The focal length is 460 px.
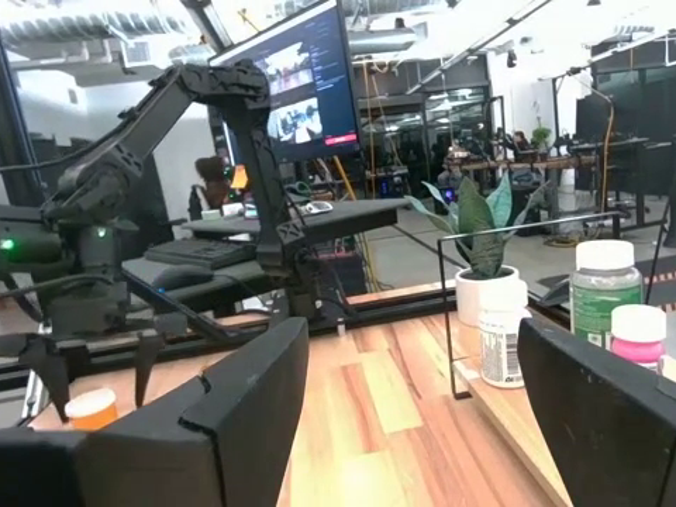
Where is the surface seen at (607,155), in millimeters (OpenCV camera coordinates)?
(2330, -845, 3717)

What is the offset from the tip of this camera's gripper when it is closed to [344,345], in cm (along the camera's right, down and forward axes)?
(-0.9, 12.0, 57.9)

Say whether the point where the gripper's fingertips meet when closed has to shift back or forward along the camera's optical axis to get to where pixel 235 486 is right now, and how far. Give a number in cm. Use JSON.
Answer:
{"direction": "back", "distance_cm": 4.1}

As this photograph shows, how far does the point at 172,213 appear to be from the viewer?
4.79 metres

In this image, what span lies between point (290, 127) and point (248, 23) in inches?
133.79

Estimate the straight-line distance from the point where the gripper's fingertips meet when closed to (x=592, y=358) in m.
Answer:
0.04

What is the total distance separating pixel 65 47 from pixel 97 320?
5195mm

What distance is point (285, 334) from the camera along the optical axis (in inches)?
3.69

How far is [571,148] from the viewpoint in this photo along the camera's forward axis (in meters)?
4.17

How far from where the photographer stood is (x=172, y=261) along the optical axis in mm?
1225

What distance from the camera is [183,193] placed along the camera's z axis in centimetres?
472.9

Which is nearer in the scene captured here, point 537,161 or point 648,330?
point 648,330

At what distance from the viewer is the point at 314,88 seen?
116.1cm

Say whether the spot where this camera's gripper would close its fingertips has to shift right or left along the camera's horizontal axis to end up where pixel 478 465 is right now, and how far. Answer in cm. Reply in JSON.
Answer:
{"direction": "right", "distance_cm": 10.2}

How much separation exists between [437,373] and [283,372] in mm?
502

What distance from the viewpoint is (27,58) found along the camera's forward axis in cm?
451.9

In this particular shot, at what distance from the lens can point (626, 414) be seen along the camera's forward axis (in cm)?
6.4

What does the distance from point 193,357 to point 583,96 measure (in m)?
4.72

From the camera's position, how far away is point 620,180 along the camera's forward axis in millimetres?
3697

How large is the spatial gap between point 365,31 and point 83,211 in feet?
16.43

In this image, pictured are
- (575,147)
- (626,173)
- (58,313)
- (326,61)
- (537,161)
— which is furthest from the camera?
(537,161)

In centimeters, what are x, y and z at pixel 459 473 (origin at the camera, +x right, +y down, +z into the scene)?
(10.4, 18.7, 37.4)

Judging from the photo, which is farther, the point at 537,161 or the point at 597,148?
the point at 537,161

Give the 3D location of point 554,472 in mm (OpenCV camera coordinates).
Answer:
(148, 150, 297)

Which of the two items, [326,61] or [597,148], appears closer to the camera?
[326,61]

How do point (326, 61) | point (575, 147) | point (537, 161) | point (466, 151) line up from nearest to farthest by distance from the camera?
1. point (326, 61)
2. point (575, 147)
3. point (537, 161)
4. point (466, 151)

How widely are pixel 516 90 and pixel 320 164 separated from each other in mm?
4227
